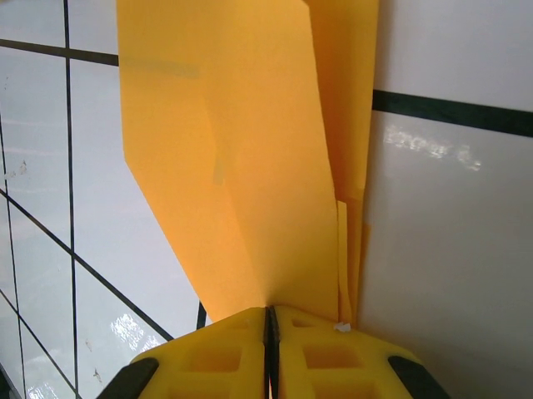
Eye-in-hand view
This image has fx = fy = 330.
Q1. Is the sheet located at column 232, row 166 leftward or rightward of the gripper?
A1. left

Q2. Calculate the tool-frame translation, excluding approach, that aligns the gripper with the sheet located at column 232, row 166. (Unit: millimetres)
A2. 11 mm to the left, then 41 mm up

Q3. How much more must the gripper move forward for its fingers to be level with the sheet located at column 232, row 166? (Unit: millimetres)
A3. 18 mm

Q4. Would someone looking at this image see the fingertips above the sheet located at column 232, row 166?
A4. no

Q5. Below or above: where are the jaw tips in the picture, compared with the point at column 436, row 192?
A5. below

